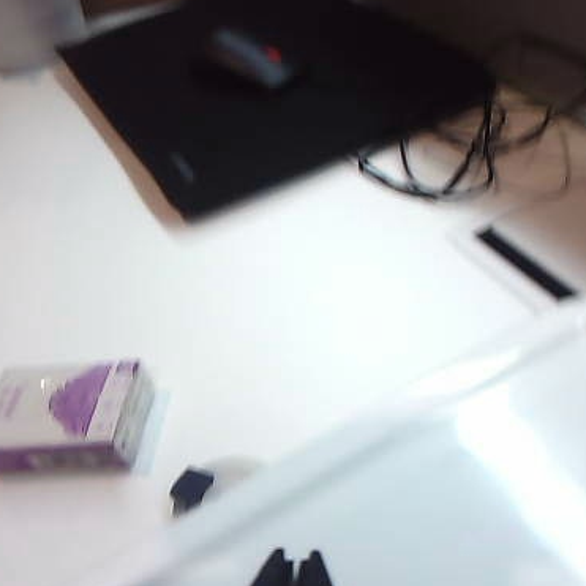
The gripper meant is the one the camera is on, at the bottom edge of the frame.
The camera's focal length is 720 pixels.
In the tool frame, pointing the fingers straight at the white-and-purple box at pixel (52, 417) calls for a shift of 0.151 m left and 0.156 m down.
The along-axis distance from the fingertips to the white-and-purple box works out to 0.210 m.
